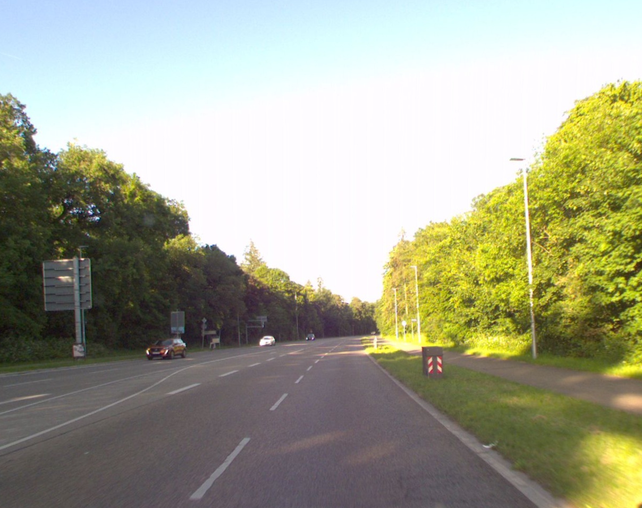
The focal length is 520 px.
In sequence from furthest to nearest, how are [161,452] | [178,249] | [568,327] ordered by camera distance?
[178,249], [568,327], [161,452]

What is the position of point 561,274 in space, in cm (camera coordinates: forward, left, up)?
(2197, -1024, -91)

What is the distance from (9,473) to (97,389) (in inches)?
421

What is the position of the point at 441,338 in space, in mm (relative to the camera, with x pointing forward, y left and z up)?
(46124, -10980, -7605)

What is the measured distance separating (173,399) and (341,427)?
6.00m

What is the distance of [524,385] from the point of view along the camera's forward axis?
40.8ft

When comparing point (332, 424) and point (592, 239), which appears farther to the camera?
point (592, 239)

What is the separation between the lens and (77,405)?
11.9 meters

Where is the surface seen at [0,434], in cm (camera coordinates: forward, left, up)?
(816, 526, -293)

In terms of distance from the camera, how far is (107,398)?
43.3ft

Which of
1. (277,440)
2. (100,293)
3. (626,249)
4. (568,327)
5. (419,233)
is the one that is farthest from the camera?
(419,233)

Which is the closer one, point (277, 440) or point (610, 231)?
point (277, 440)

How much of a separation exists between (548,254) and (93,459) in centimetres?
2039

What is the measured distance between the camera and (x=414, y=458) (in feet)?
20.0

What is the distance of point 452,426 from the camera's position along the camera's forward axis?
26.9ft

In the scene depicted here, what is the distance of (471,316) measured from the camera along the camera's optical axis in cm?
3441

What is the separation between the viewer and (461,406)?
31.5ft

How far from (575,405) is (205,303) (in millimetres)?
65375

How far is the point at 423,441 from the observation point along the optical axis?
7151 millimetres

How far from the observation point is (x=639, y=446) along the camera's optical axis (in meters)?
5.76

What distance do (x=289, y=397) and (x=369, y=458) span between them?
656 cm

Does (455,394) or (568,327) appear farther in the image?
(568,327)

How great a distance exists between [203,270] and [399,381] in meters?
61.5
